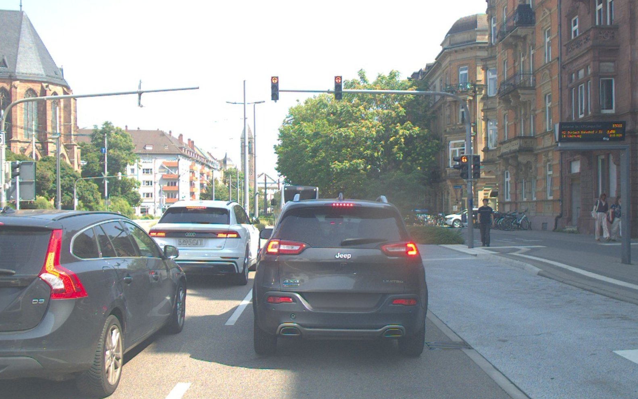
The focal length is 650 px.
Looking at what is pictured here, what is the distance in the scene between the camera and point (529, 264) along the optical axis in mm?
14897

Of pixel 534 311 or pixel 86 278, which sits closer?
pixel 86 278

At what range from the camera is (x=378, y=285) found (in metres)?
6.30

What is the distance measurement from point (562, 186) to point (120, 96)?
77.4 feet

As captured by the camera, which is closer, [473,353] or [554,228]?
[473,353]

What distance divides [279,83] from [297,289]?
17.8 metres

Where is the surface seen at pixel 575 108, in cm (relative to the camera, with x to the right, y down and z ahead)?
(1187, -402, 3016)

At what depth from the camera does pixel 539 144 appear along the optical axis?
3818cm

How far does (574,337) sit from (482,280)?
230 inches

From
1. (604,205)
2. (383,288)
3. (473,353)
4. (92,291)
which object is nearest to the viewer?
(92,291)

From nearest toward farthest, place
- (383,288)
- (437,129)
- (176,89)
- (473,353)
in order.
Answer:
(383,288), (473,353), (176,89), (437,129)

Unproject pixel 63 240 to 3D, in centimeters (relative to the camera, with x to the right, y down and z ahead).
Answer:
(-197, 30, 505)

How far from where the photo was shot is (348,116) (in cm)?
6393

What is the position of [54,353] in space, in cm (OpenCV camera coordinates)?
(-189, 105, 465)

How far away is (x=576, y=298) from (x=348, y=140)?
185ft

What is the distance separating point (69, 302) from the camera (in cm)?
471

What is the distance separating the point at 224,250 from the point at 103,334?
7.58 m

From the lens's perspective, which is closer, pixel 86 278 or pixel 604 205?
pixel 86 278

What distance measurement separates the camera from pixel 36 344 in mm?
4680

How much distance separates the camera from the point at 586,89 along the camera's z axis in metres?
29.1

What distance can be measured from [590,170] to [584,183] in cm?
94

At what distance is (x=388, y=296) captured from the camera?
630 centimetres

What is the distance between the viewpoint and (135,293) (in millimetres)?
6010
